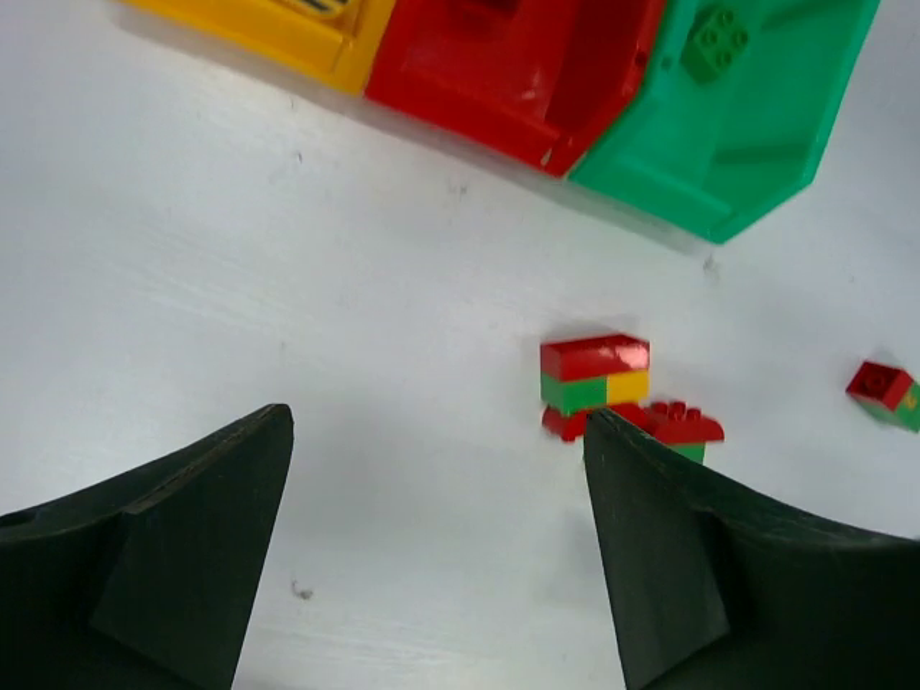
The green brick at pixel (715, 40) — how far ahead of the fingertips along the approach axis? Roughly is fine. 275 mm
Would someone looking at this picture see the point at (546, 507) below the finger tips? yes
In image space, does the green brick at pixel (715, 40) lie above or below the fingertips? above
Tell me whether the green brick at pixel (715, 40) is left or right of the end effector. right
